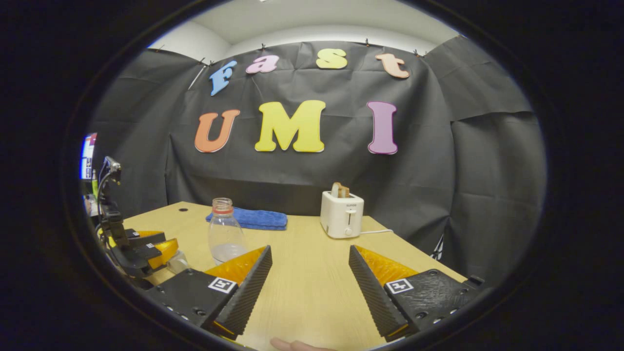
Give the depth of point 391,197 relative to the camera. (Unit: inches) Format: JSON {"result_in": 25.4}
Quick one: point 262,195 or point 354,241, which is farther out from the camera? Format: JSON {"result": "point 262,195"}
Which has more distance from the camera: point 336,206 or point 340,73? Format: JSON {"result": "point 340,73"}
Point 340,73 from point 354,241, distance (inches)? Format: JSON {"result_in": 36.3}
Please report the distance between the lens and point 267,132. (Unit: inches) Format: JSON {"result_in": 28.3}
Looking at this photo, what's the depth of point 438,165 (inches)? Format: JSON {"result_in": 21.8}
